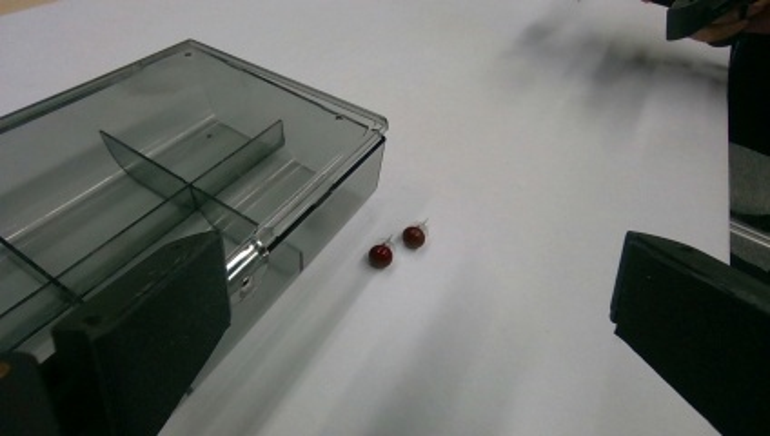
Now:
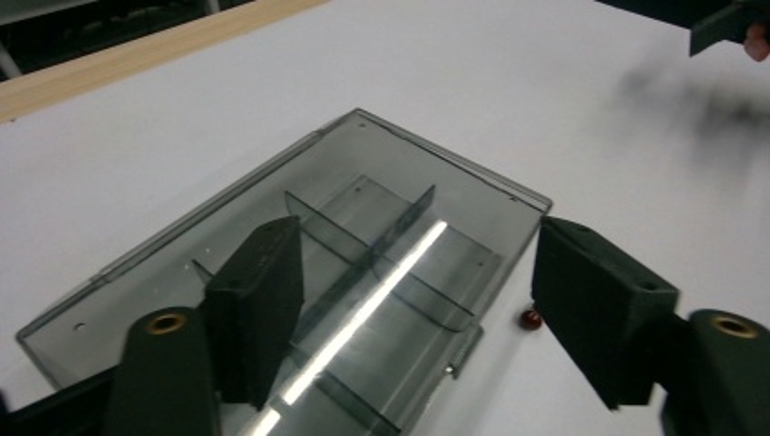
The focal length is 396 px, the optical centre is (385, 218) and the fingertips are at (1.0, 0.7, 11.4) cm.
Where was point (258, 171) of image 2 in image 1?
[45, 102]
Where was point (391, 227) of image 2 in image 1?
[220, 163]
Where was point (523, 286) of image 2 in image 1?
[381, 225]
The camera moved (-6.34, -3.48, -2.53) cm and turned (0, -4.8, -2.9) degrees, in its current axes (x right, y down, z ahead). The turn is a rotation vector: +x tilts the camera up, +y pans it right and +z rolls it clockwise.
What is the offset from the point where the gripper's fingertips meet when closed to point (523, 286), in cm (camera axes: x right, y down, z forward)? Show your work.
Match in image 1: (381, 225)
Lens distortion: small
Corrected for the turn = (381, 225) rotated by (0, 4.8, 2.9) degrees = (414, 226)
Parallax in x = 414 - 523 = -109 px
Pixels from centre = 414 - 385 = 29 px
Depth = (focal length × move right - pixels from centre × move ahead) / parallax = (396 × (-6.34) - 29 × (-2.53)) / (-109) = (-2510.64 - (-73.37)) / (-109) = -2437.27 / (-109) = 22.4 cm
Right of the camera = (x - centre x) × depth / focal length = (523 - 385) × 22.4 / 396 = 7.8 cm
Down from the camera = (y - centre y) × depth / focal length = (286 - 218) × 22.4 / 396 = 3.8 cm
From the fingertips = (right, down, depth) - fingertips = (7.8, 3.8, 22.4) - (1.0, 0.7, 11.4) = (6.8, 3.1, 11.0) cm
Would the fingertips close on that exact spot? no
